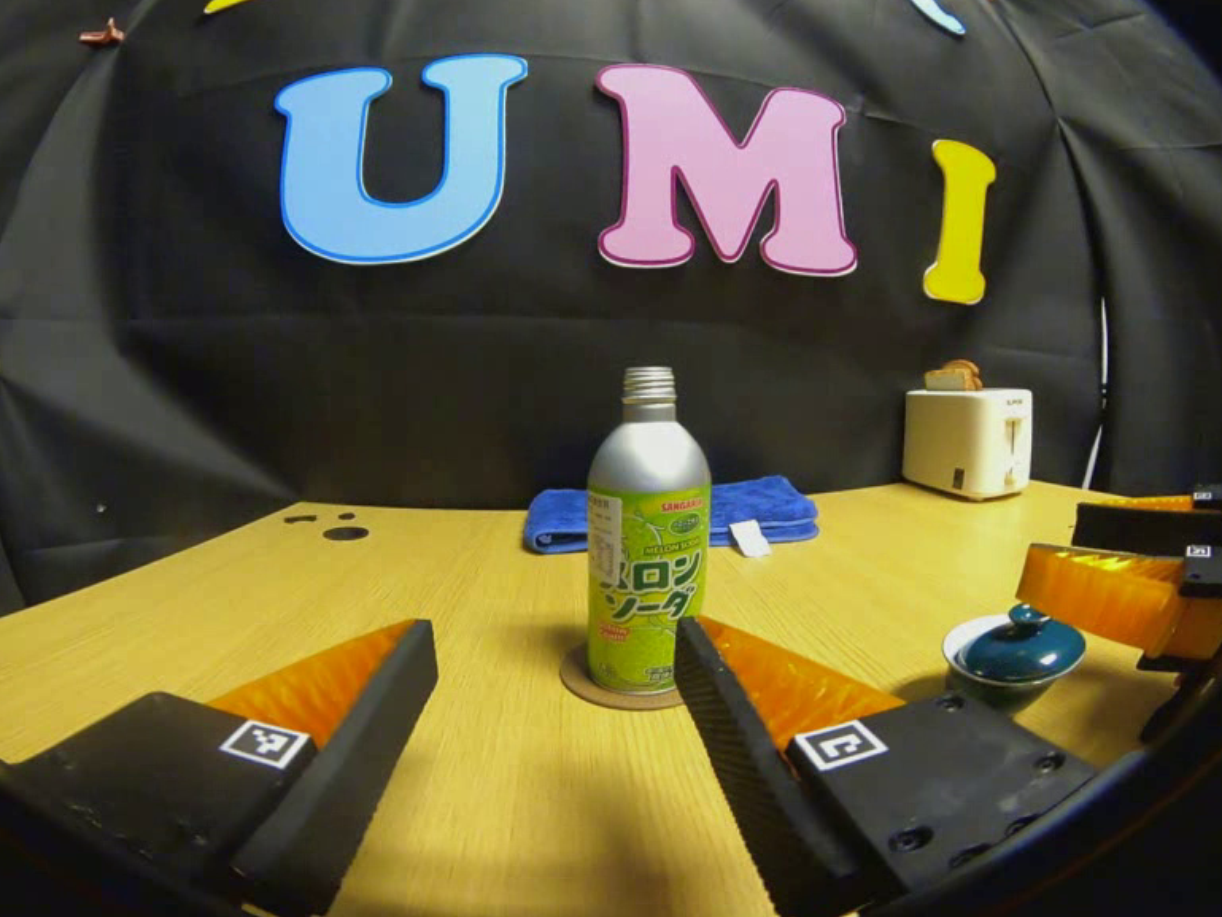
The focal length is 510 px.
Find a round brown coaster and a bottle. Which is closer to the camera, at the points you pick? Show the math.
Round brown coaster: at (577, 679), depth ≈ 26.0 cm
Bottle: at (647, 475), depth ≈ 23.0 cm
Comparison: 23.0 < 26.0
Closer to the camera: bottle
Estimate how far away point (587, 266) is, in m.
0.578
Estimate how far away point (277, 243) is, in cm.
54.2
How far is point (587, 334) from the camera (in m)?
0.599
